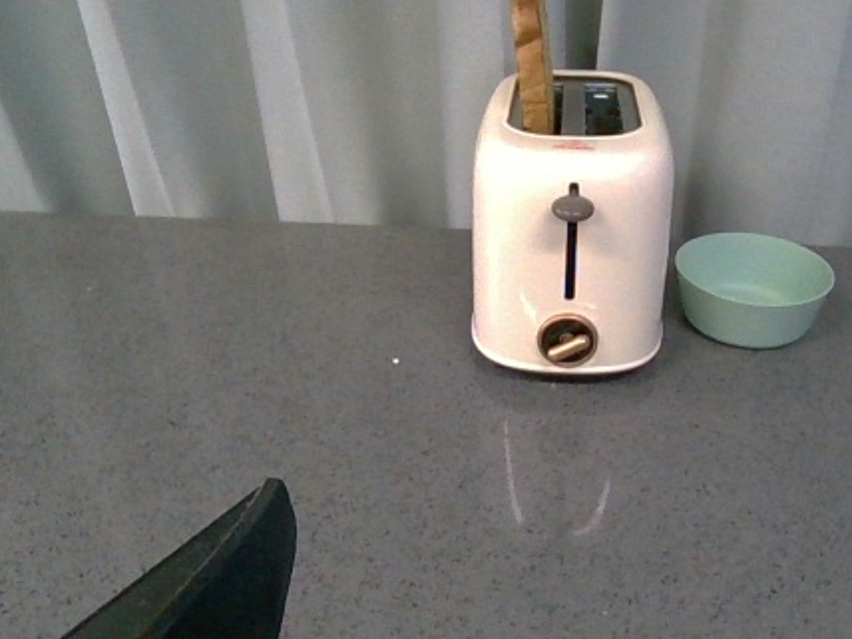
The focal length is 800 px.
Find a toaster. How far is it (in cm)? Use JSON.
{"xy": [570, 206], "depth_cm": 45.0}
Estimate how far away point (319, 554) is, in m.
0.41
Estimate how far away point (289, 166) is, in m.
0.75
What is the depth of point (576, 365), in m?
0.53
